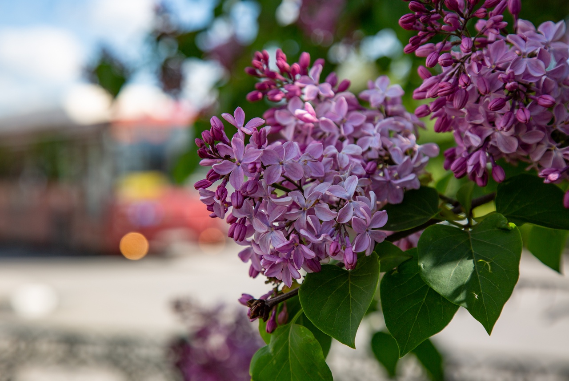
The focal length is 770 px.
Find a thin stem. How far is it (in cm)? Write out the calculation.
Pixel: (437, 221)
Edge pixels: (386, 240), (495, 193)
Apparent size = √((495 − 386)² + (240 − 193)²) = 119 px
Real size ≈ 6.2 cm
Depth = focal length × real size / apparent size = 770 × 6.2 / 119 = 40.1 cm
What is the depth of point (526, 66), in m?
0.36
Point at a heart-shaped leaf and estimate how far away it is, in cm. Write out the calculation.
Pixel: (472, 265)
Edge pixels: (421, 236), (513, 288)
Apparent size = √((513 − 421)² + (288 − 236)²) = 106 px
Real size ≈ 4.8 cm
Depth = focal length × real size / apparent size = 770 × 4.8 / 106 = 34.9 cm
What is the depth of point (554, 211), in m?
0.38
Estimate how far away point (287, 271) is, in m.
0.35
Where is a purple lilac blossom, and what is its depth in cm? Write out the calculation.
Pixel: (310, 168)
Edge pixels: (231, 237), (402, 91)
Apparent size = √((402 − 231)² + (237 − 91)²) = 225 px
Real size ≈ 10.5 cm
Depth = focal length × real size / apparent size = 770 × 10.5 / 225 = 35.9 cm
